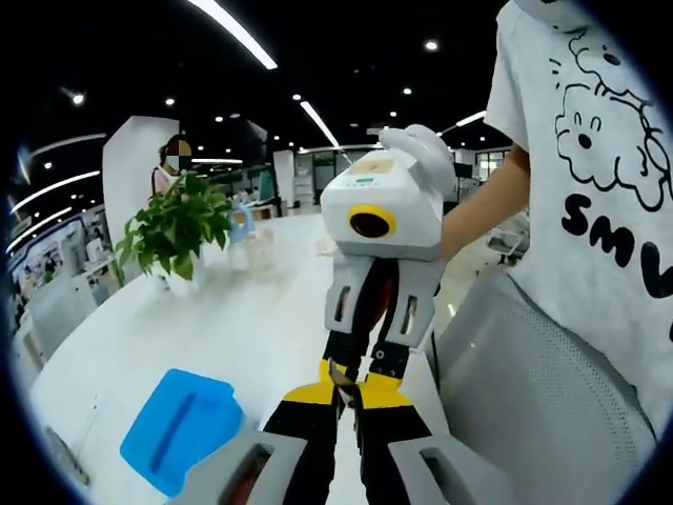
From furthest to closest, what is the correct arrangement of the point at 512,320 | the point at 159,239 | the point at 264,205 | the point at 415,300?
the point at 264,205
the point at 159,239
the point at 512,320
the point at 415,300

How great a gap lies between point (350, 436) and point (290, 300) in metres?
0.342

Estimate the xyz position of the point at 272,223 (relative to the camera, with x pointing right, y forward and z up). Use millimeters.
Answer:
(-488, 1355, 314)

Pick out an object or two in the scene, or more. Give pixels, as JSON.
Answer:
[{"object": "white printed shirt", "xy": [589, 210]}]

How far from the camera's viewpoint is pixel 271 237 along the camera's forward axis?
0.559 metres

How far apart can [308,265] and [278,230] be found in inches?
22.44

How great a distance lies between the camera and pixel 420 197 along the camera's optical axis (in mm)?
107

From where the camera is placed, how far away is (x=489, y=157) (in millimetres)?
4525

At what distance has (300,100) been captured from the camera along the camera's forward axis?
9.872 feet

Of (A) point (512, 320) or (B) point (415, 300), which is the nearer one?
(B) point (415, 300)

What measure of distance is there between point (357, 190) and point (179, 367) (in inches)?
16.24

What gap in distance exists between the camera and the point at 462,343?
266 millimetres

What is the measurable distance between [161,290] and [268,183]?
4.468 ft

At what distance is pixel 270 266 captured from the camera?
0.587 m

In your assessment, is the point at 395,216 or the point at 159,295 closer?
the point at 395,216

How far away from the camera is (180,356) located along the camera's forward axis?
312 mm

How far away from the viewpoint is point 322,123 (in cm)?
404.5

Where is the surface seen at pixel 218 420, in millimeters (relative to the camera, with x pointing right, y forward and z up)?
(-144, 173, -164)
